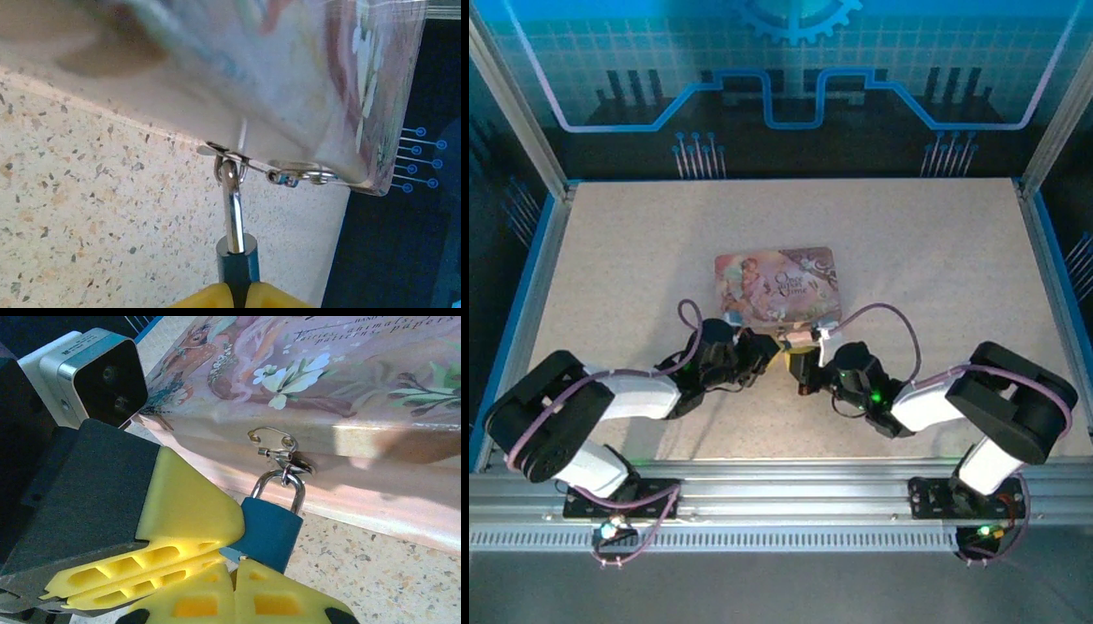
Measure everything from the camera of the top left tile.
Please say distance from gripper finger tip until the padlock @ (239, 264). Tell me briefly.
Distance from the fingertips to the padlock @ (239, 264): 12 millimeters.
